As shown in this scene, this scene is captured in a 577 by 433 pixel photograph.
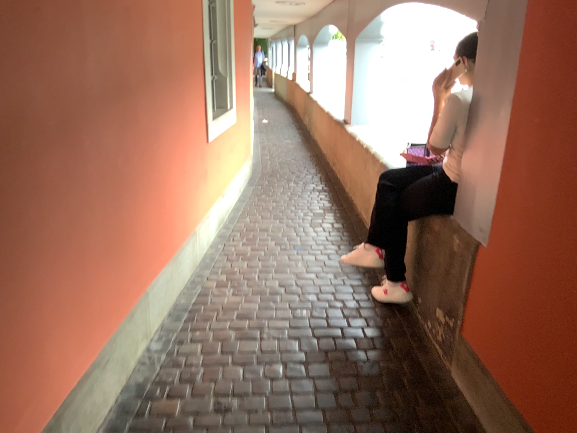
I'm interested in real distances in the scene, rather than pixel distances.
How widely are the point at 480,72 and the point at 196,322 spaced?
1.82 m

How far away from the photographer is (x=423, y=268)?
98.5 inches

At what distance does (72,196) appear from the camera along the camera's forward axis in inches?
61.5

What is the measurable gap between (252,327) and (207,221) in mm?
1125

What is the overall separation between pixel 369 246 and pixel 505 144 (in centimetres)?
92

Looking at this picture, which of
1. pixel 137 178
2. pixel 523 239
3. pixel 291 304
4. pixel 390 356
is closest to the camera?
pixel 523 239

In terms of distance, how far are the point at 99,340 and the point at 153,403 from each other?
1.20 ft

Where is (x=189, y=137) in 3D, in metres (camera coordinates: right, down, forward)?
(-0.57, -0.48, 2.90)

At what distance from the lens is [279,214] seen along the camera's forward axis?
4.25m

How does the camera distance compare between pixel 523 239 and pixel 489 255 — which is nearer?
pixel 523 239

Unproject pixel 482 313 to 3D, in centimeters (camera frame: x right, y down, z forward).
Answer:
(78, 38, 187)

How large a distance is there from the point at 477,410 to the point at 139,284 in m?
1.54

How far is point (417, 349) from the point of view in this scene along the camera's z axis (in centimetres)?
232

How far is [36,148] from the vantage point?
1345 millimetres

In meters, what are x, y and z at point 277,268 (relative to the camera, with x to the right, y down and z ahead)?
(-0.04, 0.34, 3.19)

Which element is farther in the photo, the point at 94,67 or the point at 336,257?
the point at 336,257

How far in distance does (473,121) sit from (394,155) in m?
2.21

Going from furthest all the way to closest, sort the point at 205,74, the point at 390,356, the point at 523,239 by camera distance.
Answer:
the point at 205,74
the point at 390,356
the point at 523,239

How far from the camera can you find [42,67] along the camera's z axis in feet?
4.44

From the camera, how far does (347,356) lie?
89.1 inches

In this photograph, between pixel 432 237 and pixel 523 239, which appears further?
pixel 432 237

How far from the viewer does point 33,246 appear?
1362 mm

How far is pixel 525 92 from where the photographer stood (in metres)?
1.60
